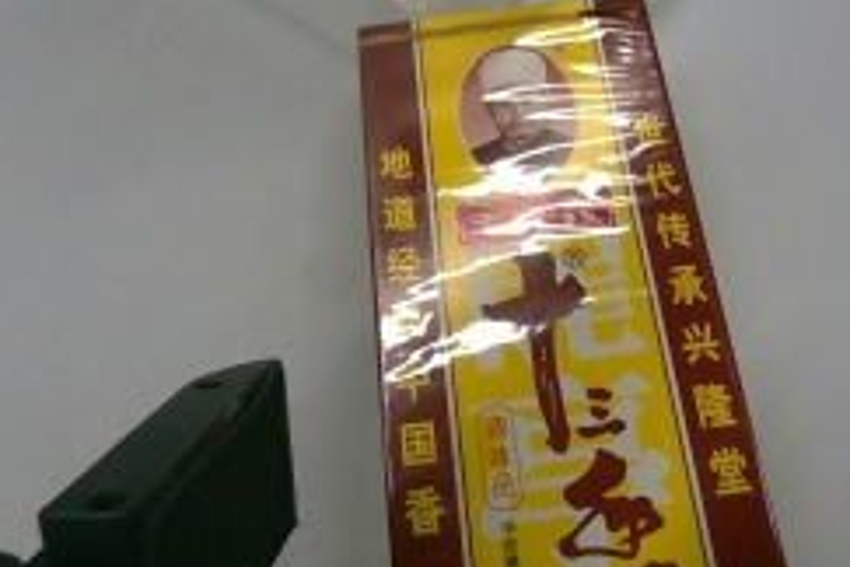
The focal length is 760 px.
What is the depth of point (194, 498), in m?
0.073
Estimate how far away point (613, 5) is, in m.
0.155
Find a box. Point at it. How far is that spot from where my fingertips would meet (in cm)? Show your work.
Where the fingertips would meet: at (568, 411), depth ≈ 11.4 cm
Box: at (578, 509), depth ≈ 11.7 cm
Forward = object depth - fingertip depth = 11.7 - 11.4 = 0.3 cm
Right of the fingertips ≈ 0.2 cm
Down from the fingertips ≈ 1.5 cm
Distance = sqrt(forward^2 + right^2 + down^2) = sqrt(0.3^2 + 0.2^2 + 1.5^2) = 1.5 cm
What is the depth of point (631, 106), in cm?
14.5
